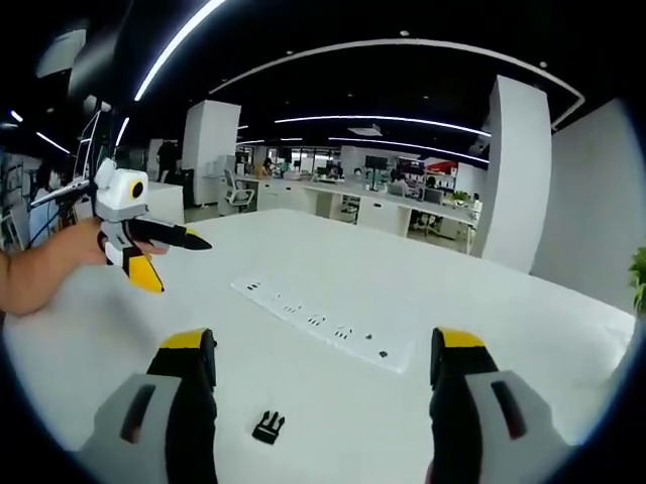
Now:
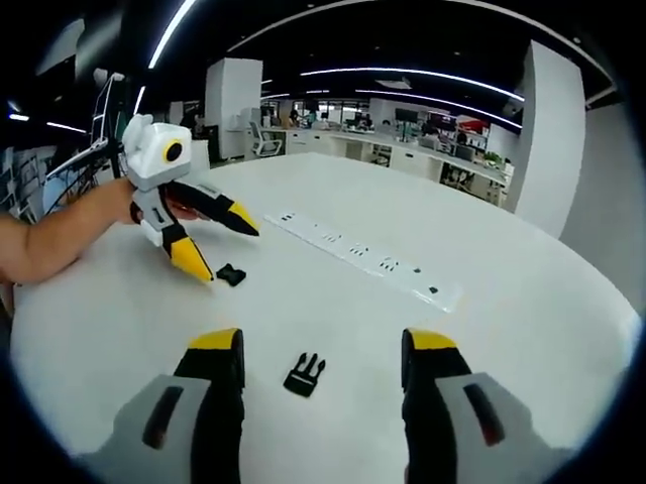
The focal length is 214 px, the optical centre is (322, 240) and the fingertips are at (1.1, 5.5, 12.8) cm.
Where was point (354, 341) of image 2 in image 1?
[310, 402]
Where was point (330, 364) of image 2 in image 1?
[289, 421]
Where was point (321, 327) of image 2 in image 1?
[281, 390]
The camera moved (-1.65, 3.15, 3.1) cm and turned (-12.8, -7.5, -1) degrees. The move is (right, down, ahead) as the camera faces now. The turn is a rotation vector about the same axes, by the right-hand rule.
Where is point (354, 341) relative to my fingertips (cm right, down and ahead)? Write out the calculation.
Same point in image 1: (310, 402)
Lens distortion: too large to triangulate
Depth by eye ≈ 15.1 cm
Right of the camera ≈ 2.5 cm
Down from the camera ≈ 7.8 cm
Offset = (right, down, depth) - fingertips = (2.5, 7.8, 15.1) - (1.1, 5.5, 12.8) = (1.4, 2.3, 2.3) cm
Between the fingers? no
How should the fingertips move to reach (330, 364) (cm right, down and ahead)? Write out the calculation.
Same point in image 1: (289, 421)
Lens distortion: too large to triangulate
Depth by eye ≈ 13.3 cm
Right of the camera ≈ 0.6 cm
Down from the camera ≈ 8.8 cm
Offset = (right, down, depth) - fingertips = (0.6, 8.8, 13.3) - (1.1, 5.5, 12.8) = (-0.5, 3.3, 0.5) cm
Between the fingers? no
